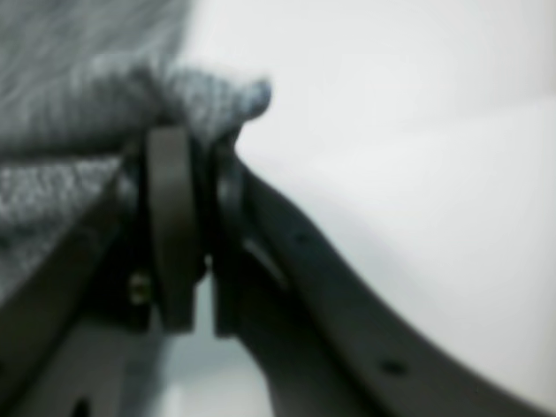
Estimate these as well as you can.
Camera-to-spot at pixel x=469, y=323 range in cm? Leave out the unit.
17.7
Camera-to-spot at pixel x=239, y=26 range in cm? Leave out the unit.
18.1
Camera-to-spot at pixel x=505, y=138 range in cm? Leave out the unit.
19.0
